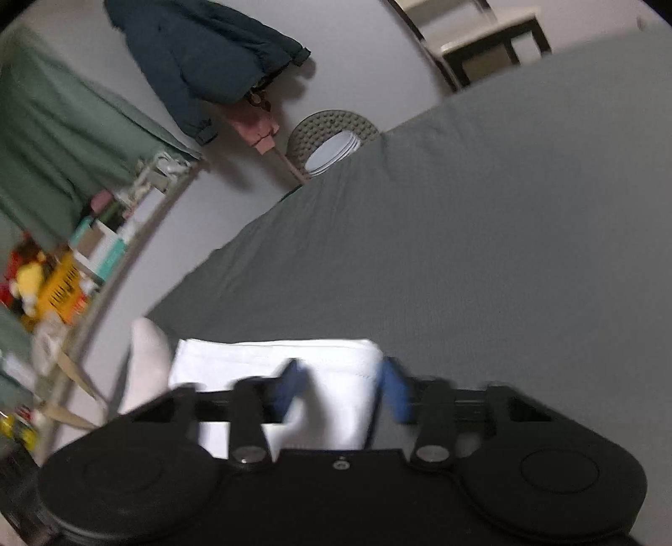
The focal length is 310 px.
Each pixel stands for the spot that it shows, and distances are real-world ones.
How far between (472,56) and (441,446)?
3.446 feet

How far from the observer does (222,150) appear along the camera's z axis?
1.28 metres

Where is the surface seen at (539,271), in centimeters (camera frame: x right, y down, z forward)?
(9.9, -1.1, 13.4)

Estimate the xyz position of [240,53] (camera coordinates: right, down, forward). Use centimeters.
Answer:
(-38.6, -90.5, 88.7)

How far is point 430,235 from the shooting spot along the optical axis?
20.3 cm

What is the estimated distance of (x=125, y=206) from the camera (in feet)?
3.83

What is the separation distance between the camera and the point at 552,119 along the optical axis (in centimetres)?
17.9

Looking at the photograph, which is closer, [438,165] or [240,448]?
[240,448]

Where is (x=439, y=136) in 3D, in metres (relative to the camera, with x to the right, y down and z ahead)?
(0.095, -0.153, 0.269)

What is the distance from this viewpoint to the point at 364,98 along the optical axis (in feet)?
4.11

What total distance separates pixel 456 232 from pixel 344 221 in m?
0.13

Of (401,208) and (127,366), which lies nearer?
(401,208)

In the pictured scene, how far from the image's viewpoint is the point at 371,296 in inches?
8.12

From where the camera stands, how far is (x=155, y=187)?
3.294 ft

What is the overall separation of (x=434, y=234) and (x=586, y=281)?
0.350ft

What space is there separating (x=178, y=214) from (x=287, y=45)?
817 mm

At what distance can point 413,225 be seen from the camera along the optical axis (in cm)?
21.9

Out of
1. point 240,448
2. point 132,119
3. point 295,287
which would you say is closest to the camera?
point 240,448

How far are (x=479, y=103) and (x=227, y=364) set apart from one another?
334 mm

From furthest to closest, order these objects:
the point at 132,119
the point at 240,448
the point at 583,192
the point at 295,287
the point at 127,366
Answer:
the point at 132,119 > the point at 127,366 > the point at 295,287 > the point at 583,192 > the point at 240,448

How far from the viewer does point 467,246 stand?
0.577ft

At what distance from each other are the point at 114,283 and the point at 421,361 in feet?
3.04
